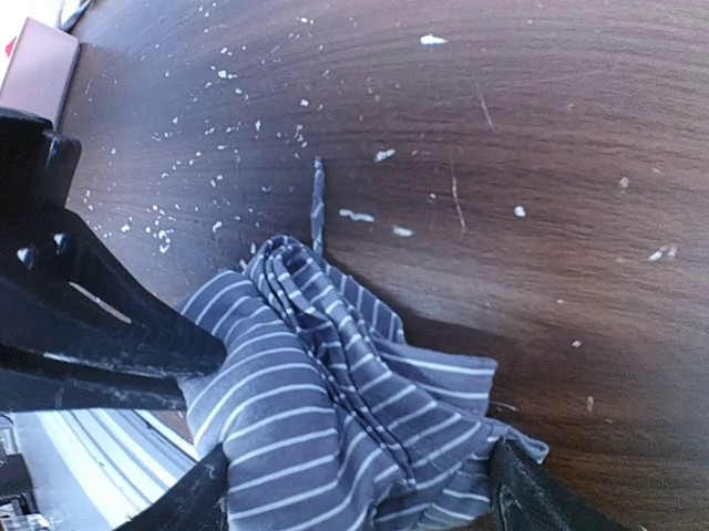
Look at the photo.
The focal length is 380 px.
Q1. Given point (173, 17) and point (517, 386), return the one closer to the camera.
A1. Closer: point (517, 386)

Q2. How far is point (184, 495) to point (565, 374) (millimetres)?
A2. roughly 97 millimetres

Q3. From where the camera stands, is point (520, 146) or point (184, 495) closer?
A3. Point (184, 495) sits closer.

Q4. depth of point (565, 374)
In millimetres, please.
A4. Looks like 87 millimetres.

